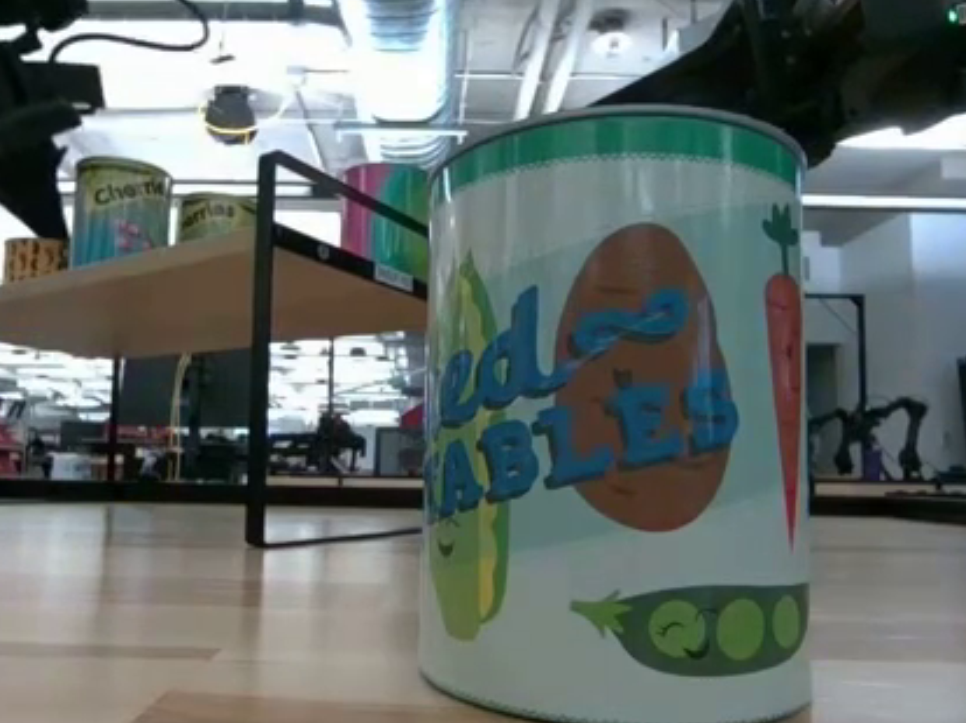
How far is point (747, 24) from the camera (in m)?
0.279
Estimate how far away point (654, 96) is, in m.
0.302
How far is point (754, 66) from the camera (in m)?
0.280
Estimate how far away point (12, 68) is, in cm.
54.2
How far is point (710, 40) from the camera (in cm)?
29.1
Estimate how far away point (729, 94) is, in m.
0.297
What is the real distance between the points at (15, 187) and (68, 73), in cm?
9.4
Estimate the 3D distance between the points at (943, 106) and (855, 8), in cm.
10.2
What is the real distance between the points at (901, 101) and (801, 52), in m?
0.051
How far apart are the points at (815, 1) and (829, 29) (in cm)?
1.1
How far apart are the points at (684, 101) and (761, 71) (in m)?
0.031
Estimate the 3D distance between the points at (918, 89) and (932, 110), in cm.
1.7
